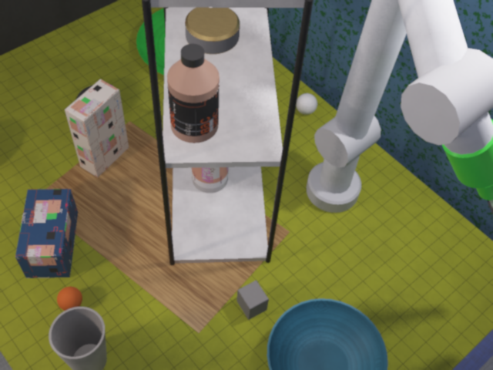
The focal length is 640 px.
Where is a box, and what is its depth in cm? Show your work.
Pixel: (98, 127)
Edges: (71, 135), (124, 121)
Span in pixels = √((124 − 71)² + (135 − 121)²) = 55 px
Real span ≈ 10.0 cm
Distance from the camera = focal length × real span ÷ span in pixels = 640 × 10.0 ÷ 55 = 116.4 cm
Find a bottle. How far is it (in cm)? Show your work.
Pixel: (193, 95)
Edges: (168, 93), (219, 93)
Span in pixels = 219 − 168 = 51 px
Real span ≈ 6.6 cm
Distance from the camera = focal length × real span ÷ span in pixels = 640 × 6.6 ÷ 51 = 82.8 cm
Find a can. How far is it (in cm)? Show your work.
Pixel: (212, 28)
Edges: (186, 31), (239, 31)
Span in pixels = 239 − 186 = 53 px
Real span ≈ 8.1 cm
Distance from the camera = focal length × real span ÷ span in pixels = 640 × 8.1 ÷ 53 = 97.8 cm
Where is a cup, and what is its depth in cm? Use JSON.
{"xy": [79, 338], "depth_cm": 98.3}
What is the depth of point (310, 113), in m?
1.293
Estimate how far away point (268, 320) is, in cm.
104.5
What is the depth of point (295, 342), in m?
1.017
